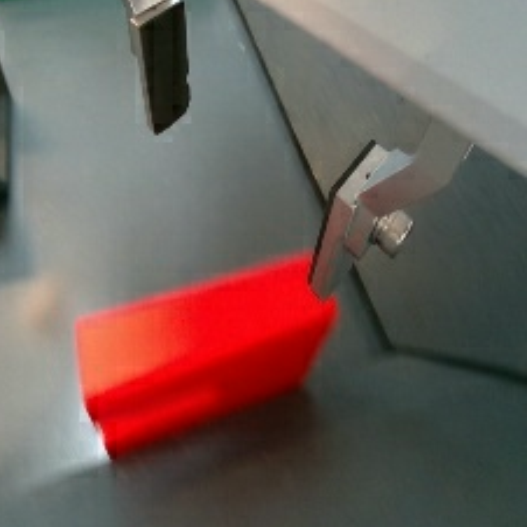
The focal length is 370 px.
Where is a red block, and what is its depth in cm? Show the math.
Location: (166, 364)
Endpoints: (81, 393), (333, 301)
Apparent span = √((333 − 81)² + (393 − 301)²) = 268 px
Real span ≈ 10.0 cm
Depth = focal length × real span ÷ apparent span = 370 × 10.0 ÷ 268 = 13.8 cm
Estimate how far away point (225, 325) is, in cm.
14.1
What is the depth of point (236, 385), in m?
0.162
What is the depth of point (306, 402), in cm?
17.8
